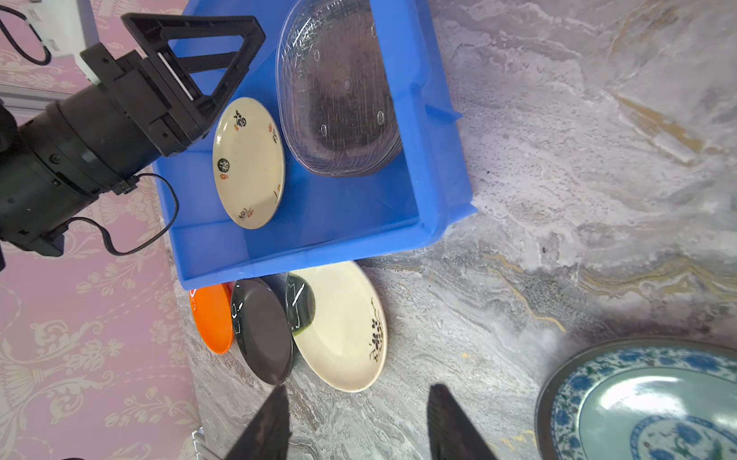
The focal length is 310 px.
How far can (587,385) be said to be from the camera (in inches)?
8.32

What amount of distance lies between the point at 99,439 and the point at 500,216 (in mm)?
837

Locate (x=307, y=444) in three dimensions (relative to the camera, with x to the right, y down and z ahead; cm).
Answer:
(-8.7, 28.2, 42.7)

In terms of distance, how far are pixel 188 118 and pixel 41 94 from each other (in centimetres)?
67.4

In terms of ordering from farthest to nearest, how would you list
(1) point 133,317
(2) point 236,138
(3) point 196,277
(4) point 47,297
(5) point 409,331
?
(1) point 133,317, (4) point 47,297, (2) point 236,138, (3) point 196,277, (5) point 409,331

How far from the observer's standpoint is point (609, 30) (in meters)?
0.184

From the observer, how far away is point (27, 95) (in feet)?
1.803

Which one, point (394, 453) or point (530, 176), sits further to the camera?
point (394, 453)

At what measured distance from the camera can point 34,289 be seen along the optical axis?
54.4 centimetres

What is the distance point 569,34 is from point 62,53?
0.328 meters

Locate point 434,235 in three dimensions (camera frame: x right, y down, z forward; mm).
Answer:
(35, 3, 163)

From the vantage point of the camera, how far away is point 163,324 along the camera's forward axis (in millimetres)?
700

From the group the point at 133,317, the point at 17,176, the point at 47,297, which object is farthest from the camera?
the point at 133,317

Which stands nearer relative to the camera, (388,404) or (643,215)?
(643,215)

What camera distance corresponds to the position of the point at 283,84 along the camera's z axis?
11.77 inches

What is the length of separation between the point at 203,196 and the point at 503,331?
38.9 centimetres

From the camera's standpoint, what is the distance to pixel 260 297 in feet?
1.385

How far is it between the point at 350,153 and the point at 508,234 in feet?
0.468

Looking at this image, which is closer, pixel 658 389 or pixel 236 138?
pixel 658 389

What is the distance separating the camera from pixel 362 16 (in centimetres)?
23.9

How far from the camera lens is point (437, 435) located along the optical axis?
0.298 ft

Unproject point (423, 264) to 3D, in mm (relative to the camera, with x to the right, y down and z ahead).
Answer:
(48, 29, 279)

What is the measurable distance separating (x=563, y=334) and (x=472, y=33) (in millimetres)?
211
